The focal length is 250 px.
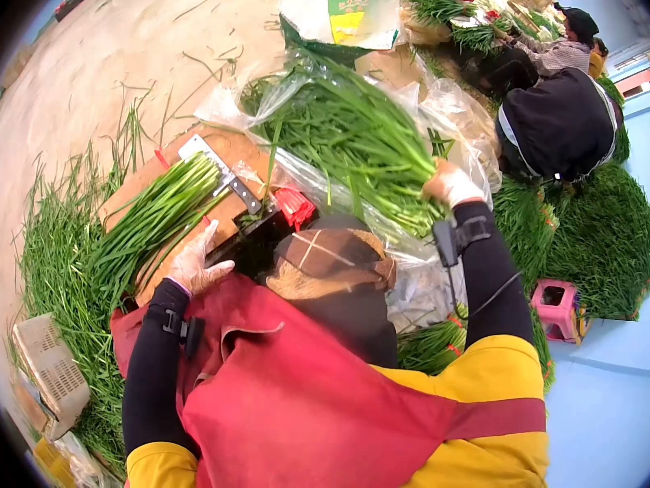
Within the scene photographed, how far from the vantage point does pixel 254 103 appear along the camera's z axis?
0.543 meters

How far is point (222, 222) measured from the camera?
535 mm

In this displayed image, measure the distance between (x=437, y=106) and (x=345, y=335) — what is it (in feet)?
3.221

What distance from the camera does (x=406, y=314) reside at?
90.0 centimetres

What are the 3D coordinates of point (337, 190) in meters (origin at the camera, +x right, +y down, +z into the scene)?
(0.024, -0.110, 0.504)

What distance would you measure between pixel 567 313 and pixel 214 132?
5.259 ft

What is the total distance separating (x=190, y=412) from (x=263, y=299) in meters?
0.287

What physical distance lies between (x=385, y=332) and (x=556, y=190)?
1.514m

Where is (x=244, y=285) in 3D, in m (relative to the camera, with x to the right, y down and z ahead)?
(-0.203, 0.104, 0.601)

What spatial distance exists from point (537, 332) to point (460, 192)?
104.4 centimetres

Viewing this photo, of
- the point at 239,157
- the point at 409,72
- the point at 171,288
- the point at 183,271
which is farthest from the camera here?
the point at 409,72

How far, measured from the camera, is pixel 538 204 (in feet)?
3.170

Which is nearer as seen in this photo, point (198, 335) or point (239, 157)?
point (198, 335)

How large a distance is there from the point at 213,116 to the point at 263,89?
164 millimetres

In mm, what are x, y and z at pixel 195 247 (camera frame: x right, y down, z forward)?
(-236, 6, 410)

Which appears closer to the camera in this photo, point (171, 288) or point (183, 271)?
point (171, 288)

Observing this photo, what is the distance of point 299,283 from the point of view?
42.1 centimetres

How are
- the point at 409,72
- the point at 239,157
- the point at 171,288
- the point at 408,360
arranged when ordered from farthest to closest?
the point at 409,72 > the point at 408,360 > the point at 239,157 > the point at 171,288

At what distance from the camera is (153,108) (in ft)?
2.576

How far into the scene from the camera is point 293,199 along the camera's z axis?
561mm

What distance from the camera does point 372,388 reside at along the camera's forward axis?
0.760ft

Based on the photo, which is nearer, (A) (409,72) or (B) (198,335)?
(B) (198,335)

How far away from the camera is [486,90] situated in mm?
1073
